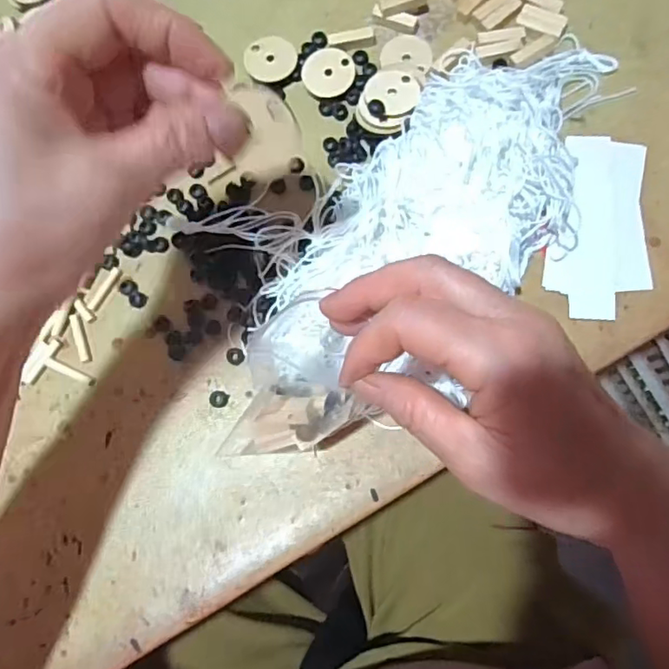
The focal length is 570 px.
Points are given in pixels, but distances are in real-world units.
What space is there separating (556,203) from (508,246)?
1.48 inches

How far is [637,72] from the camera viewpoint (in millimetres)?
361

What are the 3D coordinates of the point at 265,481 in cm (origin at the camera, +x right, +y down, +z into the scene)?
(-4.0, 8.7, 32.9)

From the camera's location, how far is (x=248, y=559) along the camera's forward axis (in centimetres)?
31.6

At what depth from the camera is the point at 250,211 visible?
0.368m

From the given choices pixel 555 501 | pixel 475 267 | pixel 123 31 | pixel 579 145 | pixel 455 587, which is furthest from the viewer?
pixel 455 587

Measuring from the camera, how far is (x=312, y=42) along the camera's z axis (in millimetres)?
394

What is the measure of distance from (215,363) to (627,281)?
25.2 centimetres

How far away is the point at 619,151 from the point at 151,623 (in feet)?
1.291

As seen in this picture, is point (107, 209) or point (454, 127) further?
point (454, 127)

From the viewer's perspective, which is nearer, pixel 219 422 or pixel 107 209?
pixel 107 209

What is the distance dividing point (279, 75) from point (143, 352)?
0.201 m

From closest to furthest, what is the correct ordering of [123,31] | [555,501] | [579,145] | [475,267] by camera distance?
[555,501], [123,31], [475,267], [579,145]

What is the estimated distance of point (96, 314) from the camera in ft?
1.203

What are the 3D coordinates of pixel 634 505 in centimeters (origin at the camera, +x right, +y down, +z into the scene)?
(10.8, 6.2, 19.2)

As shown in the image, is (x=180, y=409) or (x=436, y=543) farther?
(x=436, y=543)

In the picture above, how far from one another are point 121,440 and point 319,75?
0.863 feet

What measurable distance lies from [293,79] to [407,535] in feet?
1.127

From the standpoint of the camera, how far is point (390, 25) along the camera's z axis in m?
0.387

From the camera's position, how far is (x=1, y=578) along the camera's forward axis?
13.07 inches

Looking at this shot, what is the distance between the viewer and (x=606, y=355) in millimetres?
322

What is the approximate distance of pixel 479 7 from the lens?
379 mm

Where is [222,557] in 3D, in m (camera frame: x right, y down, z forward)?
(-0.062, 0.127, 0.317)
